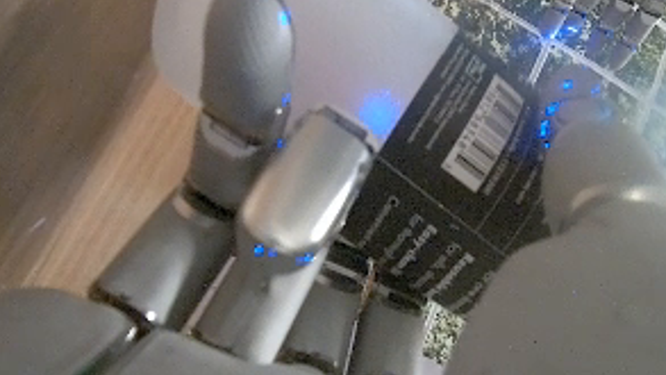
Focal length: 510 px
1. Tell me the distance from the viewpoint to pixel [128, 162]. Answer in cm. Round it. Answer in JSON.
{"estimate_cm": 21}
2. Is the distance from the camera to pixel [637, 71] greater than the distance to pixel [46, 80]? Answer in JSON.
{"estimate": true}
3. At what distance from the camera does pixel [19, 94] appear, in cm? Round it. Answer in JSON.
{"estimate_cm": 13}
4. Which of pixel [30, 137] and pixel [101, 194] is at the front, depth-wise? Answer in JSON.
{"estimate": "pixel [30, 137]"}
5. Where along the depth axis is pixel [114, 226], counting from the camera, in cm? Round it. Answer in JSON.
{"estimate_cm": 23}
